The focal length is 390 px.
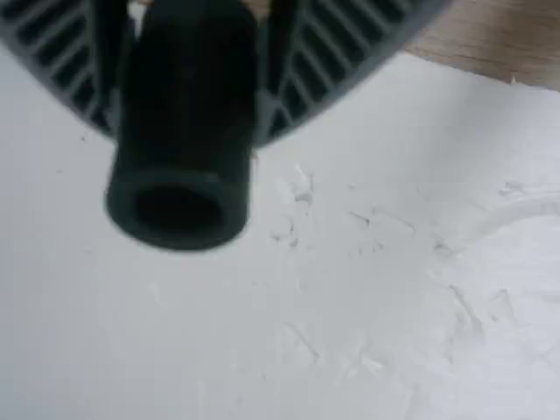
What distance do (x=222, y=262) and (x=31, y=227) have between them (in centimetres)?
10.6

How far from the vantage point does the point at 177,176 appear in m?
0.067

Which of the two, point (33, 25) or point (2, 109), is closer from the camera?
point (33, 25)

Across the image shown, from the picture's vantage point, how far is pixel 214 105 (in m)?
0.073

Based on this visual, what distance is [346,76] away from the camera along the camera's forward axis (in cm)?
6.8

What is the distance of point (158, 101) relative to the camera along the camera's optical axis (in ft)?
0.236

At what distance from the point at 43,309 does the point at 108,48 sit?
21.2 cm

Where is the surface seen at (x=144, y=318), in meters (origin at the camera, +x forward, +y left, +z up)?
(0.231, 0.085, -0.063)

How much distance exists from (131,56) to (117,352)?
208 millimetres

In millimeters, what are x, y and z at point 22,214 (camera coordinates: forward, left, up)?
(217, 147, -2)

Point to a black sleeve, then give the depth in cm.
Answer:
(179,166), 6.6 cm

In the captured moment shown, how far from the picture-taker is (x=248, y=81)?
0.259 feet

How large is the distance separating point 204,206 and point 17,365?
0.238 m

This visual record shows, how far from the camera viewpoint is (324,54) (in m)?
0.066

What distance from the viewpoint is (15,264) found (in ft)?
0.734

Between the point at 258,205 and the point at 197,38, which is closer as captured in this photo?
the point at 197,38

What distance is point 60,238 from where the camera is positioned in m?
0.220

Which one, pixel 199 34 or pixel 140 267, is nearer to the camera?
pixel 199 34
